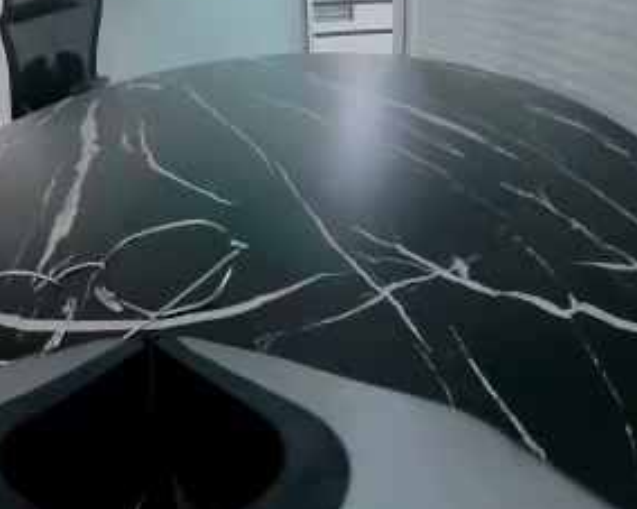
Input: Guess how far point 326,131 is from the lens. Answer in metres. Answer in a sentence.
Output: Point 326,131 lies at roughly 0.305 m from the camera.
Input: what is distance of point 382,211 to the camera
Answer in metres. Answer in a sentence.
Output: Measured from the camera, point 382,211 is 0.219 m away.
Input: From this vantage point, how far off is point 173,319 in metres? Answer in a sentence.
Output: Relative to the camera, point 173,319 sits at a depth of 0.144 m.
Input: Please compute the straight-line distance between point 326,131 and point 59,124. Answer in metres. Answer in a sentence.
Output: The direct distance between point 326,131 and point 59,124 works out to 0.331 m.
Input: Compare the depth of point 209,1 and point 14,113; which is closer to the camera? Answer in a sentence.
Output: Comparing how far point 209,1 and point 14,113 are from the camera, the nearer is point 14,113.
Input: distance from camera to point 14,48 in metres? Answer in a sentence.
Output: The photo places point 14,48 at a depth of 0.833 m.
